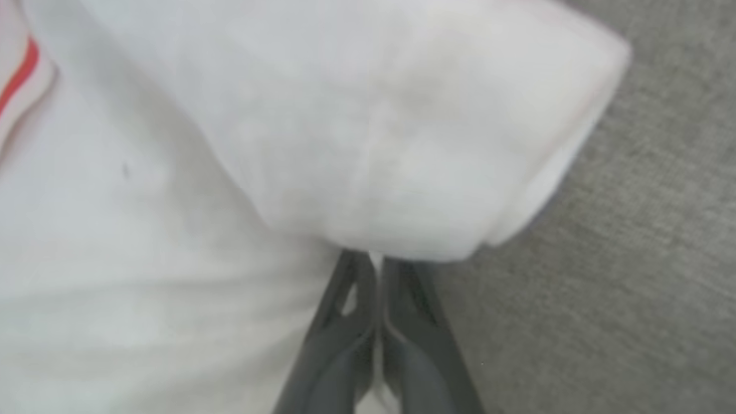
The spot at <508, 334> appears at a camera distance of 82 mm.
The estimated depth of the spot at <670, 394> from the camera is 75 mm.
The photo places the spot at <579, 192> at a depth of 75 mm.
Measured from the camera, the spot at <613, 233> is 74 mm away.
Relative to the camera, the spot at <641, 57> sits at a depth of 71 mm.
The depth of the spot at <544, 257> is 78 mm.
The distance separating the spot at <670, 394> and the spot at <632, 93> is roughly 45 mm.
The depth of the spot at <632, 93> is 72 mm.
